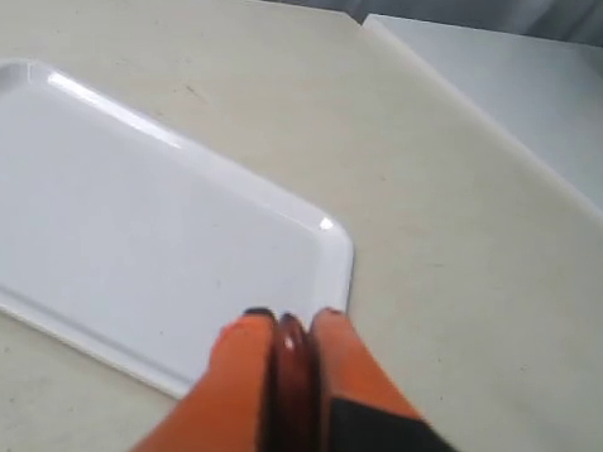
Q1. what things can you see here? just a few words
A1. a white tray, a pale tabletop and orange gripper fingers

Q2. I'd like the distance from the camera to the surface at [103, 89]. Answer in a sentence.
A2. From the viewpoint of this photo, the surface at [103, 89] is 43.7 centimetres away.

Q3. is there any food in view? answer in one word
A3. no

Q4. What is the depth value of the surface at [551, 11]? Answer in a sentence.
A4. The surface at [551, 11] sits 154.9 centimetres from the camera.

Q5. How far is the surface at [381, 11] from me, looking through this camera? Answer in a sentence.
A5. Seen from the camera, the surface at [381, 11] lies at a depth of 109.0 centimetres.

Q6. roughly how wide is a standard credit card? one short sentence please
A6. a standard credit card is about 8.6 cm wide.

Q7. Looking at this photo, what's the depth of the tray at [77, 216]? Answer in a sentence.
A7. The tray at [77, 216] lies at roughly 33.1 centimetres from the camera.

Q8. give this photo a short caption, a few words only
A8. gripper over an empty white tray

